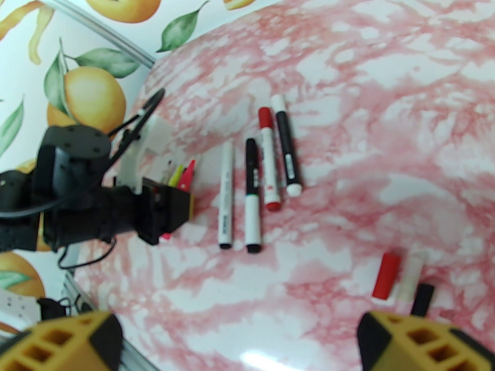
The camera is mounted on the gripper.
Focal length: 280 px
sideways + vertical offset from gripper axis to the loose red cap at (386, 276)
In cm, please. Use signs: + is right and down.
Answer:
+11.4, +5.8
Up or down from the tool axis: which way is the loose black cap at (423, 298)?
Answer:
down
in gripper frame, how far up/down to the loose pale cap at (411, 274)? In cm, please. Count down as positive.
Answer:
+5.2
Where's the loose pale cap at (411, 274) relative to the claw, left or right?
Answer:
right
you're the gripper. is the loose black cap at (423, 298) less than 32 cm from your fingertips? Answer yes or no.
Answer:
Yes.
